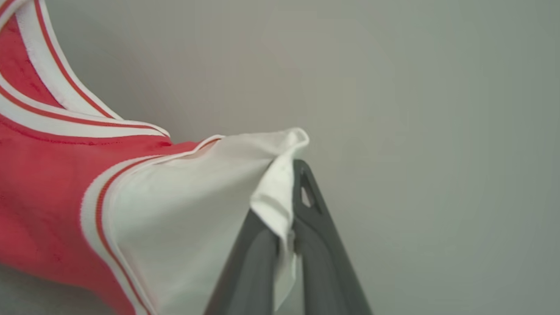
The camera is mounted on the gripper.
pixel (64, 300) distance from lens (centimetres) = 23
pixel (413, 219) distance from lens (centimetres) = 32
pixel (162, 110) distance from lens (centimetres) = 36
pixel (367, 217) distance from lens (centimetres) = 34
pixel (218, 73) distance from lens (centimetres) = 31
